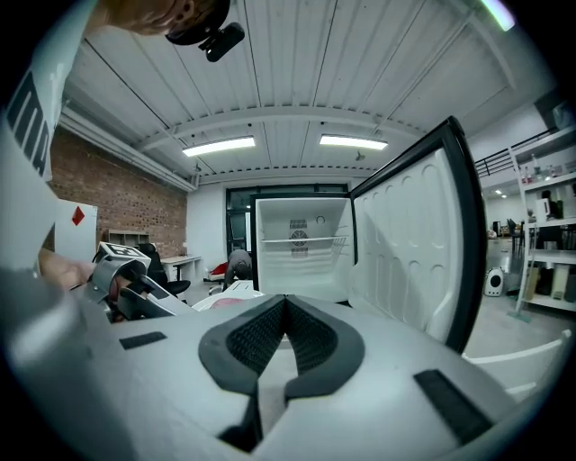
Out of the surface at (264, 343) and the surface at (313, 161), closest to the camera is the surface at (264, 343).
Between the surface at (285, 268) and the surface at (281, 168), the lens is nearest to the surface at (285, 268).
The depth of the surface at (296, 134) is 7 ft.
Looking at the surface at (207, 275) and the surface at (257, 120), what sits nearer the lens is the surface at (257, 120).
